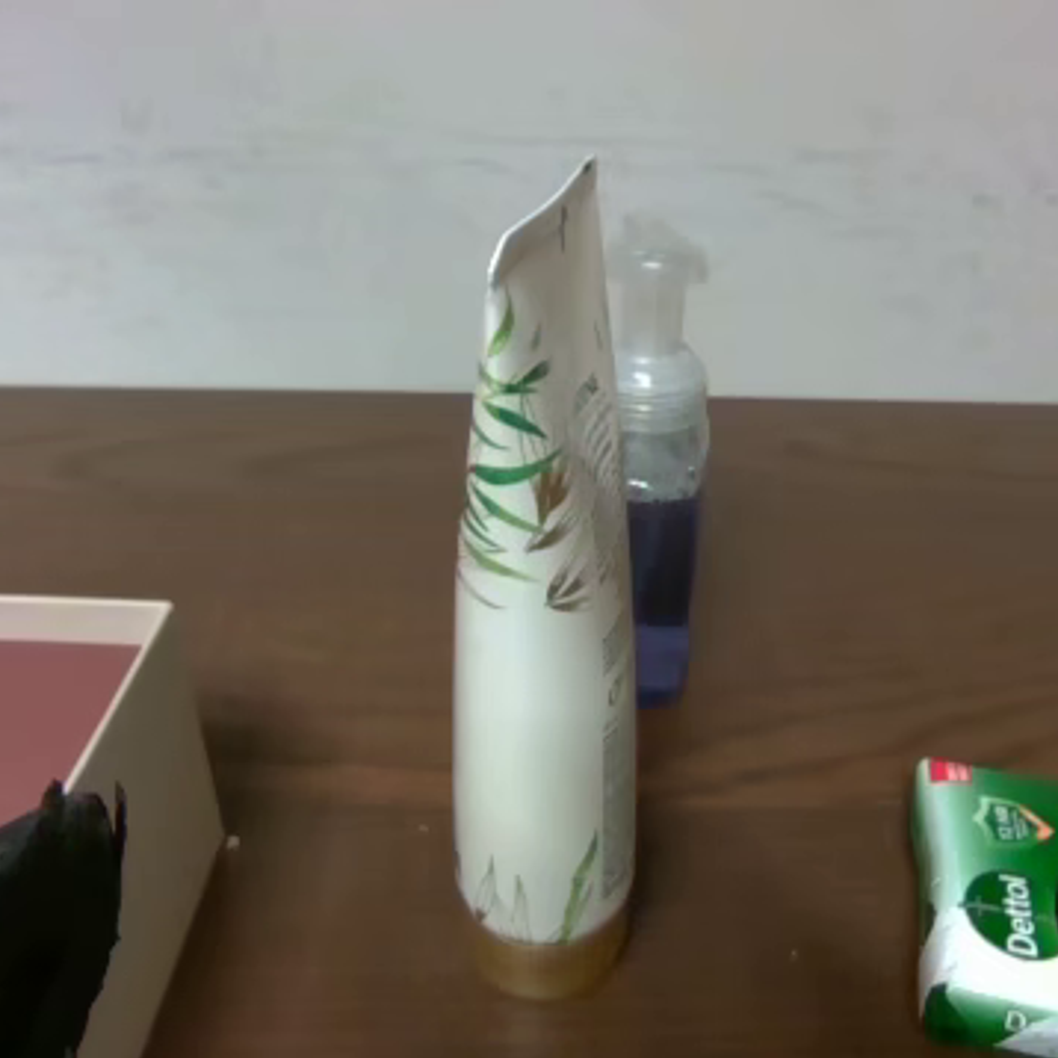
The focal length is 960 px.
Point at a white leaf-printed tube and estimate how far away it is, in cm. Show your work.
Location: (545, 607)
Edge pixels: (459, 579), (628, 579)
Size in the image = 628 - 459 = 169 px
Physical size ≈ 3.8 cm
Depth = focal length × physical size / size in the image = 960 × 3.8 / 169 = 21.6 cm
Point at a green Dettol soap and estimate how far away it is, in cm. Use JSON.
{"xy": [997, 817], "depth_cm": 29.0}
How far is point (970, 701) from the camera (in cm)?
37.7
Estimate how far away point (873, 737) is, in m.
0.356
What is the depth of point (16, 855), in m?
0.080
